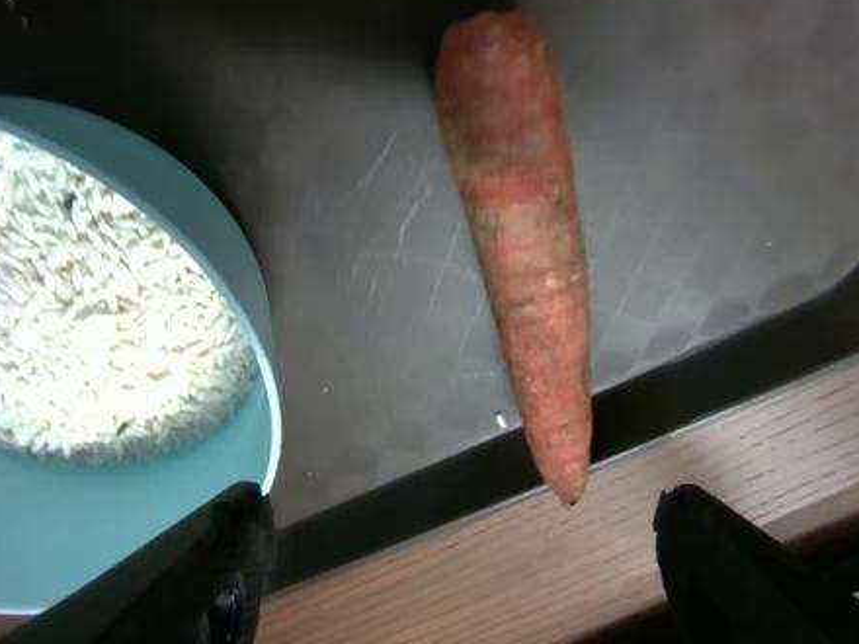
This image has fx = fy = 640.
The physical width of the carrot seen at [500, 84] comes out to 2.3 centimeters.
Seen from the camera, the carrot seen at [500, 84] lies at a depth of 11.8 centimeters.
